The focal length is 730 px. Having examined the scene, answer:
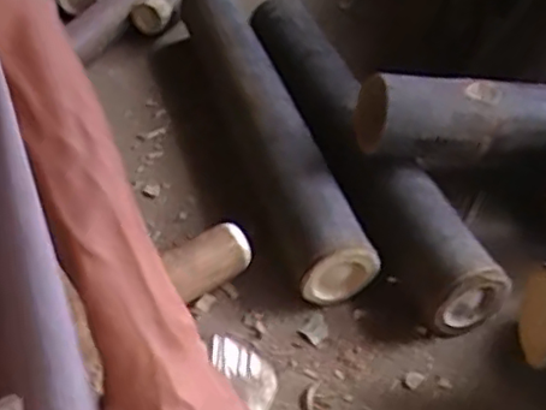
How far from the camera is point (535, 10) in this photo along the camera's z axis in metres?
0.805

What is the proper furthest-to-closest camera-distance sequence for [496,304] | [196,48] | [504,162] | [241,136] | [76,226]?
[196,48]
[241,136]
[504,162]
[496,304]
[76,226]

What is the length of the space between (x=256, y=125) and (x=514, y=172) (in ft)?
0.873

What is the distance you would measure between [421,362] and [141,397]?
1.158ft

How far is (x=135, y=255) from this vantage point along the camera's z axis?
14.51 inches

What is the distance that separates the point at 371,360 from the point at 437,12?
1.897 ft

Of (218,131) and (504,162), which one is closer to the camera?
(504,162)

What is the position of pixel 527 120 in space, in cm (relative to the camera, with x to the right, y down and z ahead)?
(23.5, -7.8, 67.9)

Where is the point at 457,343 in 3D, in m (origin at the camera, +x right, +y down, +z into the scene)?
(0.165, 0.124, 0.662)

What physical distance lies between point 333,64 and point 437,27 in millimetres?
259

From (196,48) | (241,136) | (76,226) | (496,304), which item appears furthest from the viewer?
(196,48)

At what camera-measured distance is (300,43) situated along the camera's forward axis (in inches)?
36.12

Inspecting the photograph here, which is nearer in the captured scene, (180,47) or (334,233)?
(334,233)

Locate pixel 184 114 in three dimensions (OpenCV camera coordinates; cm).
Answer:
(-10.7, -11.0, 88.8)

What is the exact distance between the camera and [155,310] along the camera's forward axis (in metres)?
0.367

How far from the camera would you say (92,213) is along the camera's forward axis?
361 mm

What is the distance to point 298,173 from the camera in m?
0.717

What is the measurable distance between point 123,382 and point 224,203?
42.0 cm

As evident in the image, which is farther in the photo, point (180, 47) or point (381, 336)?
point (180, 47)

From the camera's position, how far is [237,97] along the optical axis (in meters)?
0.835

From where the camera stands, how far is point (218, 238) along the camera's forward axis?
0.683 metres

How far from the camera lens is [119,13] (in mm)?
1038

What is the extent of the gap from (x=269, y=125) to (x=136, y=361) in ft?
1.466
